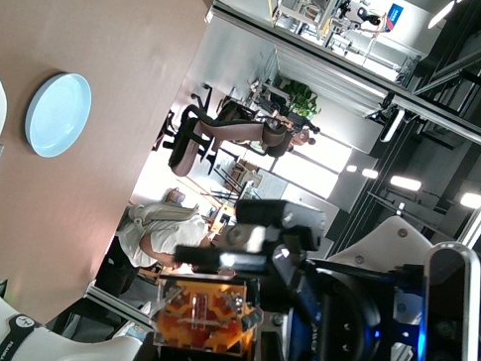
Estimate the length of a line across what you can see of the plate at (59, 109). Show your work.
Physical size: about 18.0 cm
Edges: (37, 154), (77, 75)
Size in the image = sqrt((77 - 37)^2 + (154 - 75)^2) = 89 px
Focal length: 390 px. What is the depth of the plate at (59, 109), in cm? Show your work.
Distance = focal length * physical size / size in the image = 390 * 18.0 / 89 = 78.9 cm
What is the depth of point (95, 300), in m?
1.52
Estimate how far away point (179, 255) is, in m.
0.16
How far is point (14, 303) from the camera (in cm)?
100.6
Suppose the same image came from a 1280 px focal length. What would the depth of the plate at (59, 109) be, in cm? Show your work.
Distance = focal length * physical size / size in the image = 1280 * 18.0 / 89 = 258.9 cm
